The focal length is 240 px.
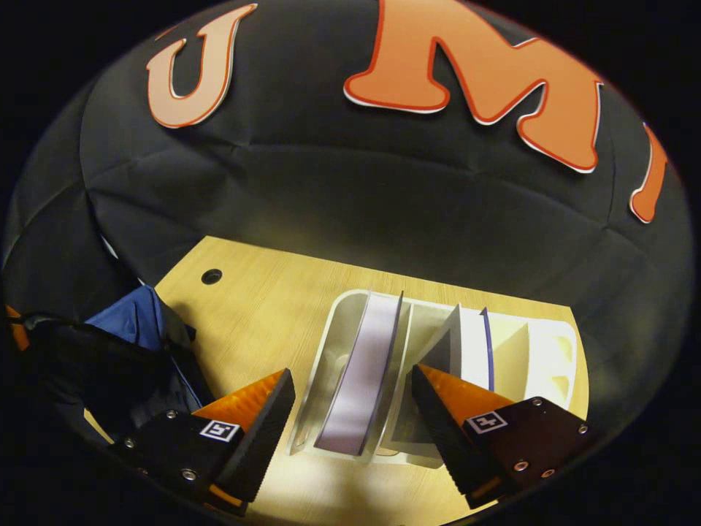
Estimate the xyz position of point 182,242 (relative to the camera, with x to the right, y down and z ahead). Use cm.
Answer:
(-53.0, -7.6, 60.6)

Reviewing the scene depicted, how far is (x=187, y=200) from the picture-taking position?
472 mm

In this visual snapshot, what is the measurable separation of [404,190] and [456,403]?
33.1cm

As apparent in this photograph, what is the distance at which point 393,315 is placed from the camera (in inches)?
7.49

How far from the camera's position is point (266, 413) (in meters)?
0.086

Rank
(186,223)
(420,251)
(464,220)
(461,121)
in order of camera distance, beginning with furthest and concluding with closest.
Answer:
1. (186,223)
2. (420,251)
3. (464,220)
4. (461,121)

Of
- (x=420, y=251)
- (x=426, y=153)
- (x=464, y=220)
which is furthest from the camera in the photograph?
(x=420, y=251)

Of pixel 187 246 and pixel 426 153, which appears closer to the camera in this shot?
pixel 426 153

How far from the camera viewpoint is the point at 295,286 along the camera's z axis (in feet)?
1.650

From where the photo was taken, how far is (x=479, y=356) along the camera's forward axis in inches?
6.27

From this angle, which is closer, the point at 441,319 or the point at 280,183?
the point at 441,319

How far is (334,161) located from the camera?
330mm

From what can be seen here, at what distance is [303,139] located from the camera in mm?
305

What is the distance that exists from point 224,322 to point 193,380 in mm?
170

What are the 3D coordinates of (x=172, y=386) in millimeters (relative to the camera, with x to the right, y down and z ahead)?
(-266, 209, 229)

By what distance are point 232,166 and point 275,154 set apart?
105 mm

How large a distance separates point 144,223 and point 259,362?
59.9 cm

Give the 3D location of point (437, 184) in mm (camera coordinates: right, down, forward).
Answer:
(130, -134, 320)

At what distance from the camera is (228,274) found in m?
0.516

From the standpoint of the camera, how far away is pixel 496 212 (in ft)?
1.069

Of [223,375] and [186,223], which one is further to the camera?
[186,223]

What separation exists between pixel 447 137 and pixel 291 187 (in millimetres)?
276

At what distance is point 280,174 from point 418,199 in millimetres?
235
